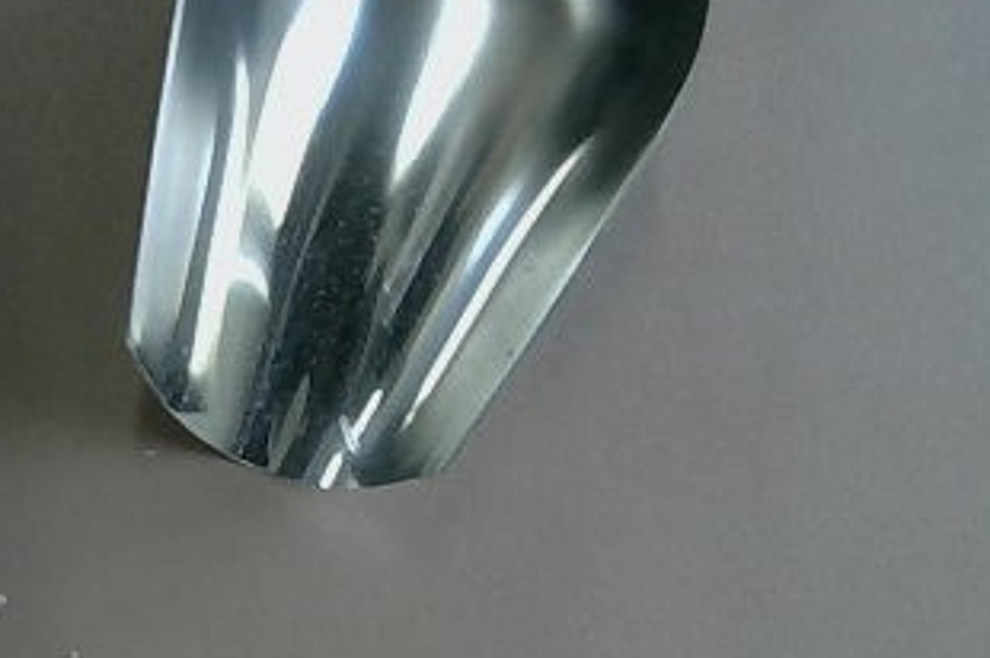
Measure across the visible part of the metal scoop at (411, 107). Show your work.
Real size ≈ 9.1 cm
Endpoints: (171, 59), (641, 153)
Size in pixels = √((641 - 171)² + (153 - 59)²) = 479 px
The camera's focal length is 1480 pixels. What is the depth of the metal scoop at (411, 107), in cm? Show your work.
Distance from the camera = focal length × real size / size in pixels = 1480 × 9.1 / 479 = 28.1 cm
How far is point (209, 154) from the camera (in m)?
0.280
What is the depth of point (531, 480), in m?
0.309
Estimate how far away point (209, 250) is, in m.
0.284
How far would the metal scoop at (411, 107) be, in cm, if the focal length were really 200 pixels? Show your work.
Distance from the camera = focal length × real size / size in pixels = 200 × 9.1 / 479 = 3.8 cm
